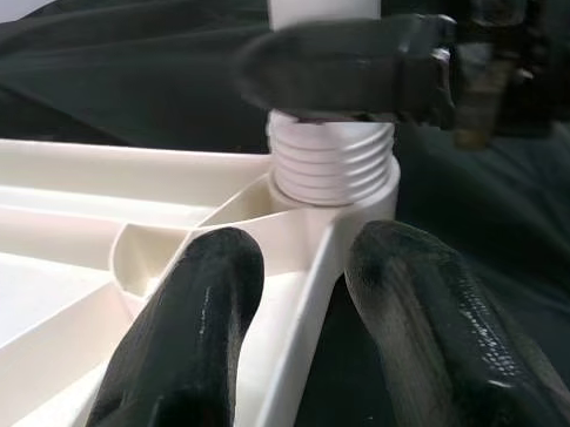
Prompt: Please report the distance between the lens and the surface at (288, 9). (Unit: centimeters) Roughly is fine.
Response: About 15 centimeters

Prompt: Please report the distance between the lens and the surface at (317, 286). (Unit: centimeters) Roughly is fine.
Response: About 17 centimeters

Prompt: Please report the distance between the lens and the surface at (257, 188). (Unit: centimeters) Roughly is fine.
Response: About 21 centimeters

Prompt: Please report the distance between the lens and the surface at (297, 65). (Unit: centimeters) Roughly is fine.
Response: About 14 centimeters

